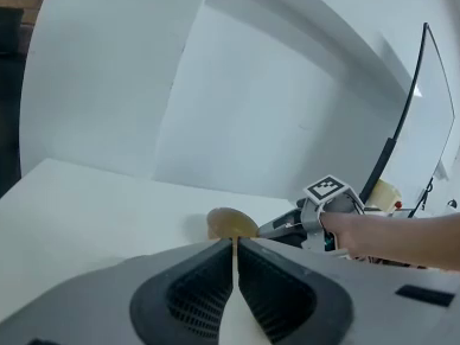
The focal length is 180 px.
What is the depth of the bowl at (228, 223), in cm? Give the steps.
Real size ≈ 10.3 cm
Edge pixels: (206, 223), (255, 223)
Apparent size = 255 − 206 = 49 px
Distance = focal length × real size ÷ apparent size = 180 × 10.3 ÷ 49 = 37.8 cm
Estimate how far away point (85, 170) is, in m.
0.387
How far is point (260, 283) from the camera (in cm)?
8.1
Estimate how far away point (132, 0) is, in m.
0.317
